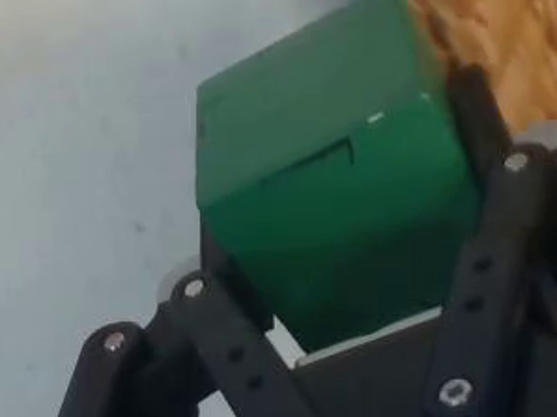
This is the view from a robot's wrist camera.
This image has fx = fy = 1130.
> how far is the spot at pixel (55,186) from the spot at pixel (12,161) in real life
1.7 cm
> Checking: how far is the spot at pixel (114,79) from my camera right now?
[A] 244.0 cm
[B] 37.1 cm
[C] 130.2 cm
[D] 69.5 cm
[B] 37.1 cm
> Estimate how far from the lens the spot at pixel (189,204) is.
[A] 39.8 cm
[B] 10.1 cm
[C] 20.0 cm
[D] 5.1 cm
[A] 39.8 cm
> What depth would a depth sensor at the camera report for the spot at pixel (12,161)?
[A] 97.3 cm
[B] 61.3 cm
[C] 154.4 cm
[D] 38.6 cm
[D] 38.6 cm
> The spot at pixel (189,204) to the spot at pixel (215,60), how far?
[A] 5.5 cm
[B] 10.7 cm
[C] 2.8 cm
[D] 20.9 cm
[A] 5.5 cm
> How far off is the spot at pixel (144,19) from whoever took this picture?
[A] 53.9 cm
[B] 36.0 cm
[B] 36.0 cm
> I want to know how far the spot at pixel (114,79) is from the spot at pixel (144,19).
2.3 cm
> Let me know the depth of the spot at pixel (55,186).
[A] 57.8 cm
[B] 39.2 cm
[B] 39.2 cm
